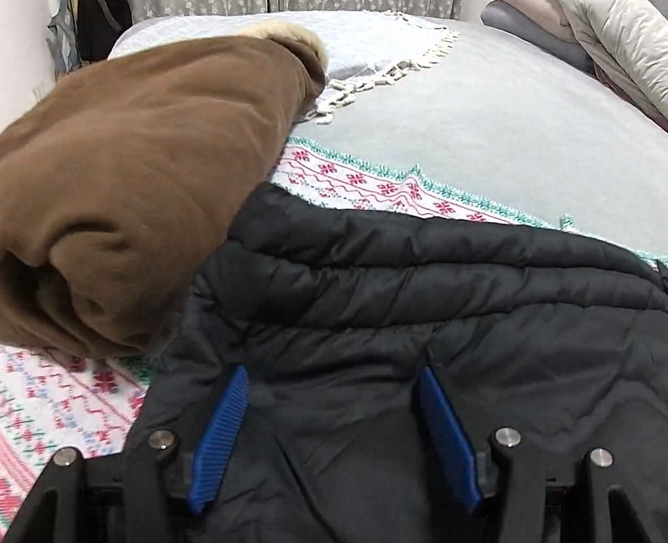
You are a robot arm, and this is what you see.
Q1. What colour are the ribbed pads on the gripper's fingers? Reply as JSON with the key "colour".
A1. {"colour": "blue"}

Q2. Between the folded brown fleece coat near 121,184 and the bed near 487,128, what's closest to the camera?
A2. Between the folded brown fleece coat near 121,184 and the bed near 487,128, the one that comes first in depth is the folded brown fleece coat.

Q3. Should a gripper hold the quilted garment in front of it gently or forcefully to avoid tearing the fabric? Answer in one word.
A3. Gently

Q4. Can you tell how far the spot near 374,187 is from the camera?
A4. From the lens, the spot near 374,187 is about 0.268 m away.

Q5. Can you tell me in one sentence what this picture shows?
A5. Two robot gripper hands with ribbed finger pads reach over a black quilted garment lying on a bed, beside a folded brown fleecy bundle and a patterned cloth.

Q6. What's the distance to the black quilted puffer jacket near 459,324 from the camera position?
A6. From the viewpoint of this photo, the black quilted puffer jacket near 459,324 is 0.128 m away.

